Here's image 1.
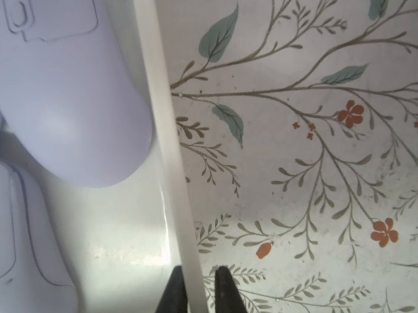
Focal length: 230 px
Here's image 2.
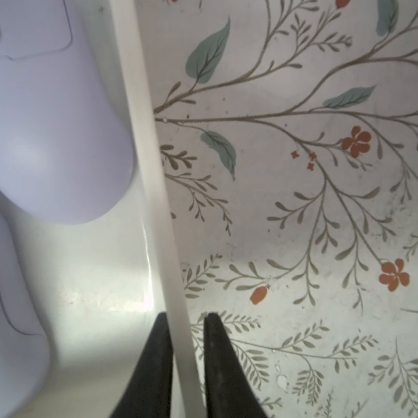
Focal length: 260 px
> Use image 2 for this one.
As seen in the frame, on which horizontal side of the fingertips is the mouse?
left
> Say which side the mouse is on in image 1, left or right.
left
